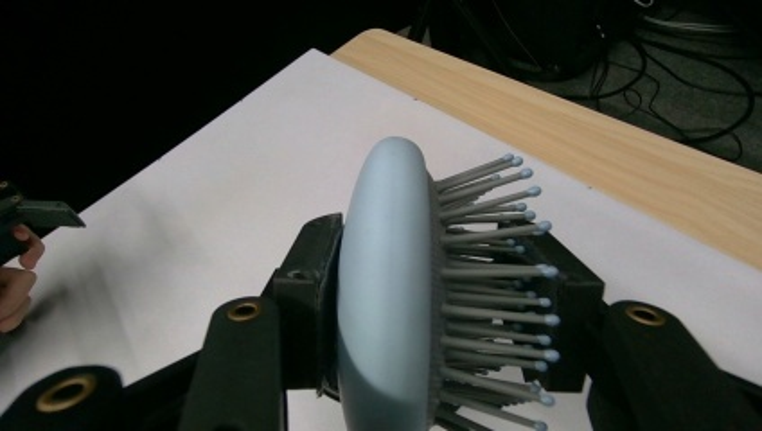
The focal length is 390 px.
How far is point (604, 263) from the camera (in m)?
0.270
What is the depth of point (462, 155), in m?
0.358
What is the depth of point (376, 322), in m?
0.067
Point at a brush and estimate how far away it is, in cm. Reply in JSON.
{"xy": [448, 320], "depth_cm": 8.1}
